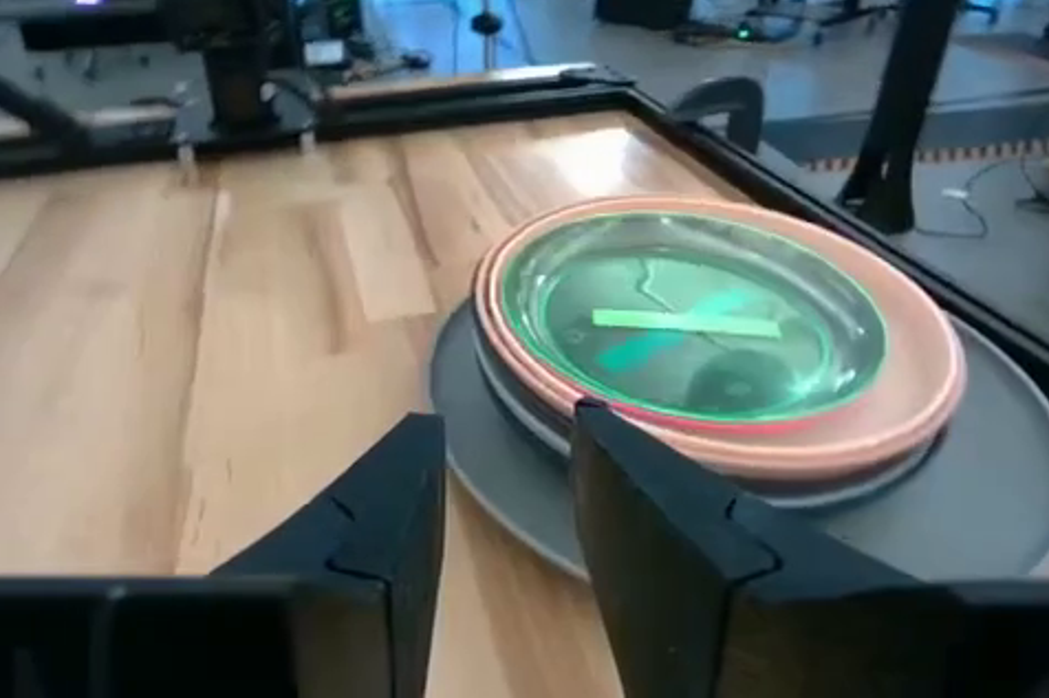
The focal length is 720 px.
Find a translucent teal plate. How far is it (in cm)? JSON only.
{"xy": [686, 313], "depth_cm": 31.1}
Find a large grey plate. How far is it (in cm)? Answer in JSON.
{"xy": [970, 520], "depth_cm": 25.4}
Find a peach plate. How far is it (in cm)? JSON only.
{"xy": [853, 437], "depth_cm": 23.3}
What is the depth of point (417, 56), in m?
3.75
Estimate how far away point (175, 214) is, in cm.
52.9
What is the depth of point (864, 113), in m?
3.00
